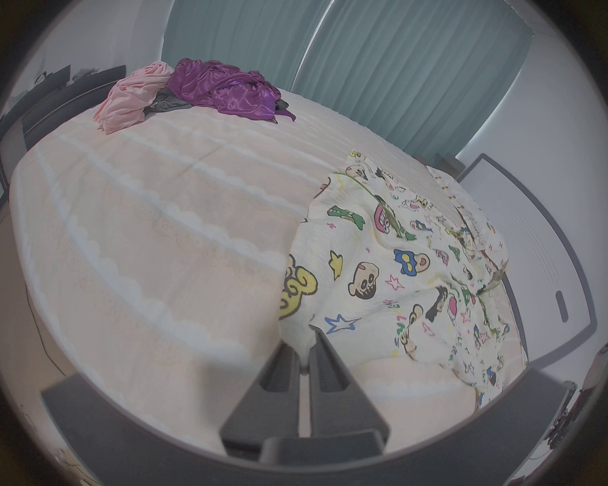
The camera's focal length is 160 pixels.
Estimate the true distance between the spot at column 179, row 371 and the spot at column 193, row 206. Tell me briefly.
approx 138 mm
What is the depth value of the spot at column 179, row 371? Answer in a sentence.
Its depth is about 68 mm.
Looking at this photo, what's the depth of the spot at column 329, row 189? Answer in a sentence.
The spot at column 329, row 189 sits about 189 mm away.
From the viewpoint of this shot, is the spot at column 248, row 320 under 200 mm away? (Y/N)
Y
Work out how far the spot at column 189, row 134 is from the camera's viewpoint. Answer in a sentence.
It's 210 mm away.
